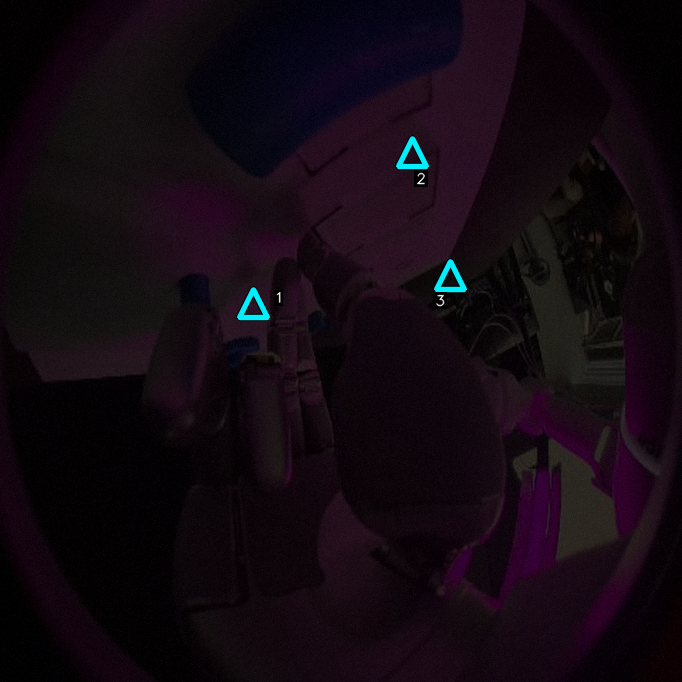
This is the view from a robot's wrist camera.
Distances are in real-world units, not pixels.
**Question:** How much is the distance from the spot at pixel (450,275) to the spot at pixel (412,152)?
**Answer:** 38.7 cm.

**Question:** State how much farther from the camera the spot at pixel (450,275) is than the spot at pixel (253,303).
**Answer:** 21.7 cm.

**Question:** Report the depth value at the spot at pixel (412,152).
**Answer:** 6.4 cm.

